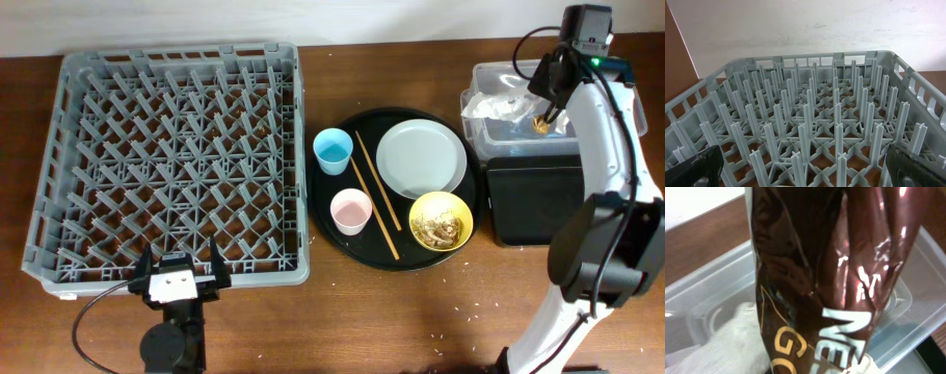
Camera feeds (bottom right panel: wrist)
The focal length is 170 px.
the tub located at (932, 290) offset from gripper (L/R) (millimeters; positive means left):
-234
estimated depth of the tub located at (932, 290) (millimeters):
298
